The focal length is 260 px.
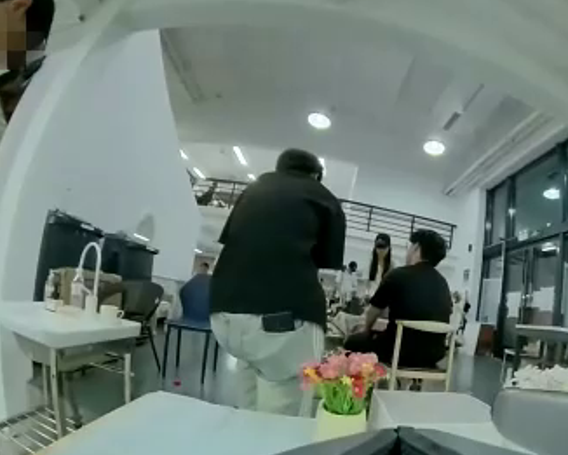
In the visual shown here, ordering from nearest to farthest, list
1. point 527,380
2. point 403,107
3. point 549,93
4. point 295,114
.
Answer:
point 527,380 < point 549,93 < point 403,107 < point 295,114

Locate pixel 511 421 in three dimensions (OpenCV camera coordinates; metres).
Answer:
(0.089, 0.079, 0.060)

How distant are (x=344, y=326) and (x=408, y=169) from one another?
6.57 meters

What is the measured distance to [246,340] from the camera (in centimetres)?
70.3

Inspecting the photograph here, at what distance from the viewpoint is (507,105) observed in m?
3.99

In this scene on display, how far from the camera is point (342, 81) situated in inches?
220.74

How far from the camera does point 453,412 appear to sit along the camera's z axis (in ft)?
1.26

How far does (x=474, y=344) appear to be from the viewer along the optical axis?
3932 millimetres

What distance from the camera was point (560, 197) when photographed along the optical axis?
10.124ft

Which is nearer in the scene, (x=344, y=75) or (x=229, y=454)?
(x=229, y=454)

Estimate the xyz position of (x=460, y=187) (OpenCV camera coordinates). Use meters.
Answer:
(4.591, -1.348, 6.167)

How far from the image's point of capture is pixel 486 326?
3.95 metres

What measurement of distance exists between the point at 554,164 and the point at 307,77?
5444 millimetres

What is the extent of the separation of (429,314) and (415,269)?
0.27 metres

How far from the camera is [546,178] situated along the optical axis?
11.816 ft

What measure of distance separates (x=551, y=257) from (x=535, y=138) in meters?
2.43

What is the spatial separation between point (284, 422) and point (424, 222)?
7208 millimetres

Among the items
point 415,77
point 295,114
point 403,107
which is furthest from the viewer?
point 295,114

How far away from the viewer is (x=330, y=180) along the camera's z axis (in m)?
7.73

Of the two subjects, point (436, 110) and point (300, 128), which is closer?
point (436, 110)

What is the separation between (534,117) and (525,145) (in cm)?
74.6

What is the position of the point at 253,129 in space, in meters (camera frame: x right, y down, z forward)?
(-0.934, -2.735, 7.926)

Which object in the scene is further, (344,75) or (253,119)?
(253,119)
